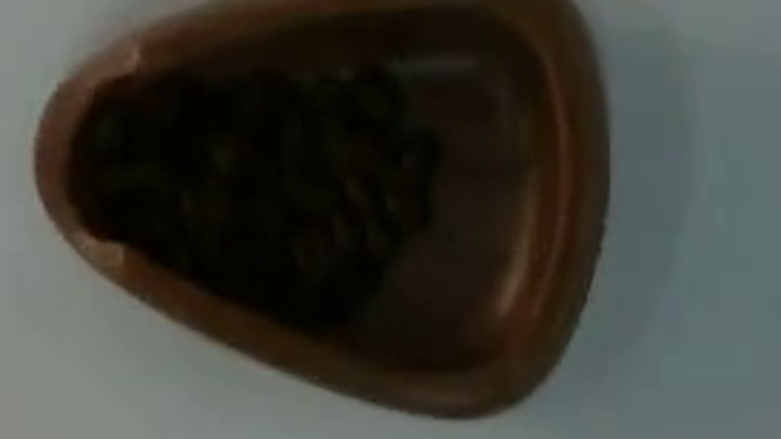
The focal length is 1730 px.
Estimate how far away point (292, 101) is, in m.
0.294
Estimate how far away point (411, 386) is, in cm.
28.6
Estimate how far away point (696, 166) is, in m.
0.305
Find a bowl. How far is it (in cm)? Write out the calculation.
Position in the image: (468, 323)
Endpoints: (38, 186), (605, 186)
Size in pixels = 605 − 38 = 567 px
Physical size ≈ 9.5 cm
Depth = focal length × physical size / size in pixels = 1730 × 9.5 / 567 = 29.0 cm
